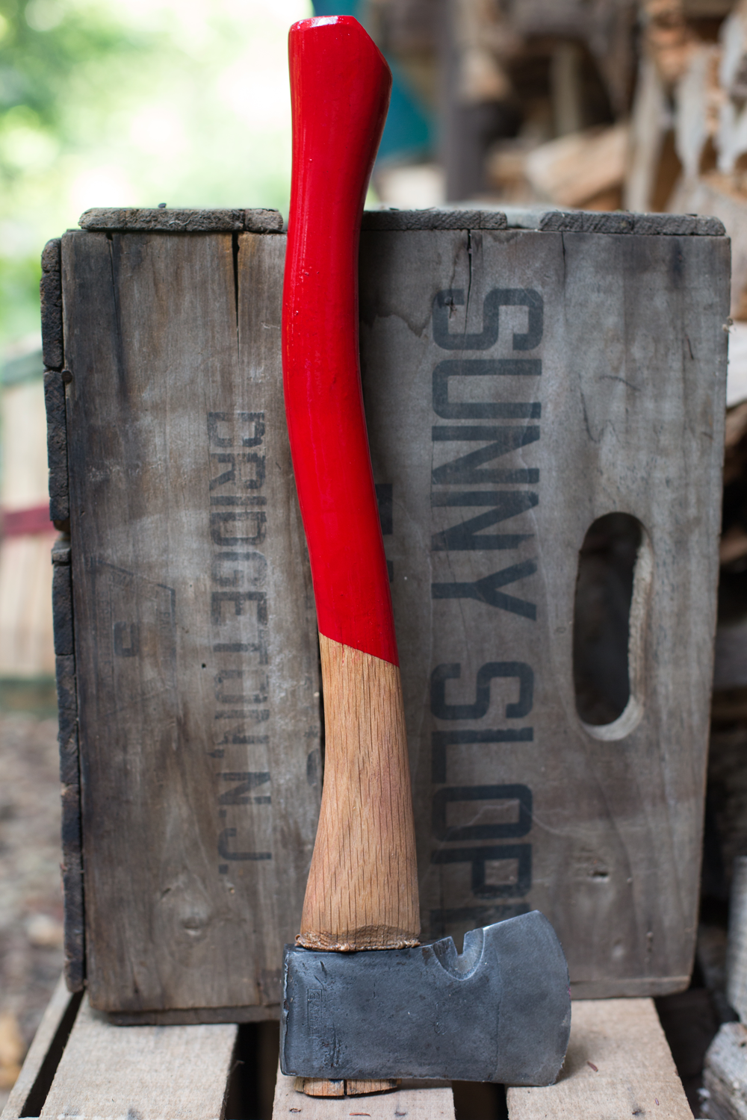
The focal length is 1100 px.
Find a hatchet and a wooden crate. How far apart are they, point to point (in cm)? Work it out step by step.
Hatchet: pixel (367, 753), depth ≈ 43.8 cm
Wooden crate: pixel (459, 586), depth ≈ 48.1 cm
Difference across the image ≈ 7.7 cm
Depth difference = 48.1 - 43.8 = 4.3 cm
Total distance = sqrt(difference across the image^2 + depth difference^2) = sqrt(7.7^2 + 4.3^2) = 8.8 cm
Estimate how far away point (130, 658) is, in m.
0.47
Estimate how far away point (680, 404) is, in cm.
48.0
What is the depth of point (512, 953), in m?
0.43
